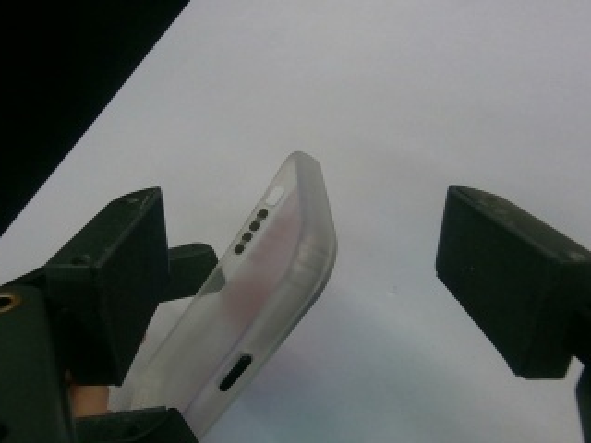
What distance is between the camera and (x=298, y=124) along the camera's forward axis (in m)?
0.31

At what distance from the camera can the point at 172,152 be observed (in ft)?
1.19

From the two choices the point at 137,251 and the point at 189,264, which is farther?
the point at 189,264

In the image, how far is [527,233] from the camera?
79 millimetres

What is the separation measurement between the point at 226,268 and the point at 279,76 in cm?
22.4

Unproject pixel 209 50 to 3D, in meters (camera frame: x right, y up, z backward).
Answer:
(-0.090, 0.179, -0.415)

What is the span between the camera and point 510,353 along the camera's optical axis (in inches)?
3.27

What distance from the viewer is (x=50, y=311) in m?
0.07

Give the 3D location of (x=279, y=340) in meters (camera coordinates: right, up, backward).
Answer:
(-0.004, -0.030, -0.101)

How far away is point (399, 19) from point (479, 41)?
0.07m

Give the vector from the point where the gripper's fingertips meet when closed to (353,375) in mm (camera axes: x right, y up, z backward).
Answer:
(26, -72, -93)

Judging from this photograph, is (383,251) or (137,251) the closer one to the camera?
(137,251)

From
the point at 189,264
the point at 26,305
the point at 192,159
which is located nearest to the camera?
the point at 26,305

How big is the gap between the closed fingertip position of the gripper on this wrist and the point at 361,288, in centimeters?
12.2

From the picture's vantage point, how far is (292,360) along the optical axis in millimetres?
223

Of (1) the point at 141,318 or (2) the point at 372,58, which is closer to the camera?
(1) the point at 141,318

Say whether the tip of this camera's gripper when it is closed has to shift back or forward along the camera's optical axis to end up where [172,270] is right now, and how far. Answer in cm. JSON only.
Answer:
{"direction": "forward", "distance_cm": 6.1}

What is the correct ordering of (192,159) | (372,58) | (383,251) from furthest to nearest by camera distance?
(192,159)
(372,58)
(383,251)

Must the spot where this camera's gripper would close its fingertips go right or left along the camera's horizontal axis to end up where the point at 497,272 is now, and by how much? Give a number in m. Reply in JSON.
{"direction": "right", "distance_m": 0.039}

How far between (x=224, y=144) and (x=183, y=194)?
0.177 feet

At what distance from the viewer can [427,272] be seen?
0.704 feet

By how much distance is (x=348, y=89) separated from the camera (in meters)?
0.30

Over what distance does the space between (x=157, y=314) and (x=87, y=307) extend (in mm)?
222

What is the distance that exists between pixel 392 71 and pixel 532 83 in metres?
0.09

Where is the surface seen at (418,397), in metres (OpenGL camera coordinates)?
(0.057, -0.082, -0.189)

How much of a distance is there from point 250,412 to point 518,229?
0.612ft

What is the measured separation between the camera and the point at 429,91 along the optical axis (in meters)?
0.27
